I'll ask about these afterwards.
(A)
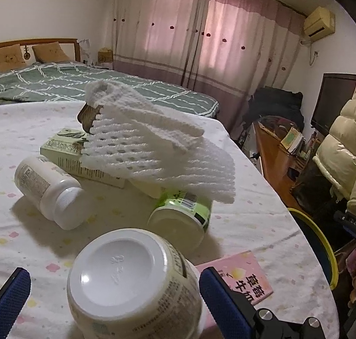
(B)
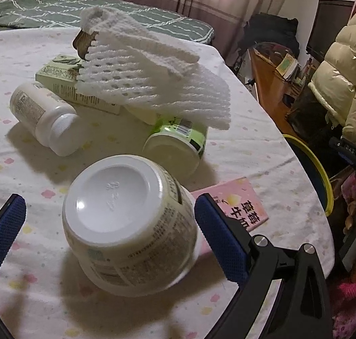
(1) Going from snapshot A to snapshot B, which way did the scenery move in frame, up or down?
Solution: Up.
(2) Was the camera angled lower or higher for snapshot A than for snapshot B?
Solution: Higher.
